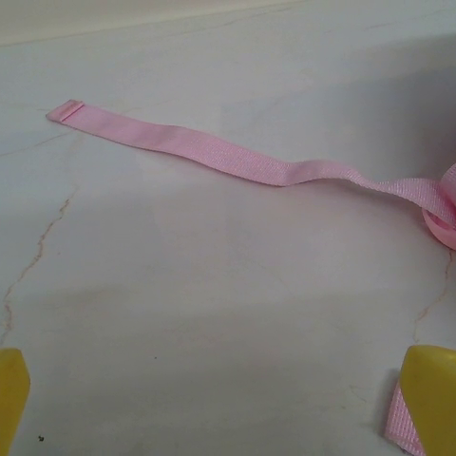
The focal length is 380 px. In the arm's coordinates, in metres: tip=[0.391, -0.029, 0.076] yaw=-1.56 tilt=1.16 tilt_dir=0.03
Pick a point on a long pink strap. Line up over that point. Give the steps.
Long pink strap: at (225, 156)
Where the gripper would land: (222, 425)
Error right in the picture ≈ 0.007 m
Error up in the picture ≈ 0.148 m
Picture right, in the arm's axes = (cos(yaw), sin(yaw)) = (cos(-1.56), sin(-1.56)) = (0.011, -1.000)
Picture up, in the arm's axes = (-sin(yaw), cos(yaw)) = (1.000, 0.011)
Move = error right × picture right + error up × picture up = 0.007 × (0.011, -1.000) + 0.148 × (1.000, 0.011) = (0.148, -0.005) m
Goal = tip + move = (0.391, -0.029) + (0.148, -0.005) = (0.539, -0.034) m
Distance to move = √(0.148² + (-0.005)²) = 0.148 m
Already lined up (within 0.02 m)? 0.148 ≥ 0.02, so no
